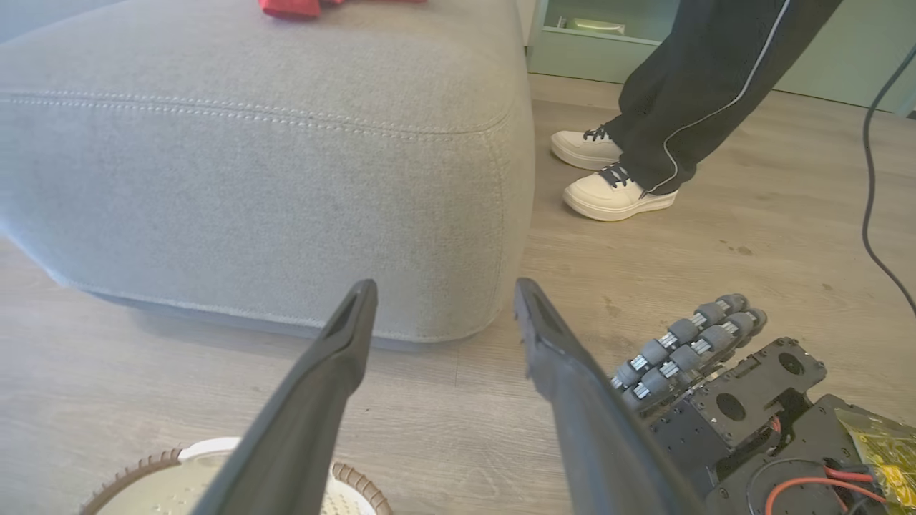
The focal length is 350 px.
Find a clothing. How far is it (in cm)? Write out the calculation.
Location: (717, 65)
Opposite edges: (670, 34), (756, 106)
Apparent span = √((756 − 670)² + (106 − 34)²) = 112 px
Real span ≈ 18.6 cm
Distance from the camera = focal length × real span ÷ apparent span = 350 × 18.6 ÷ 112 = 58.1 cm
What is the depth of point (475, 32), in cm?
36.2
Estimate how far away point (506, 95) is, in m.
0.308
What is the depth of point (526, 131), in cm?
32.5
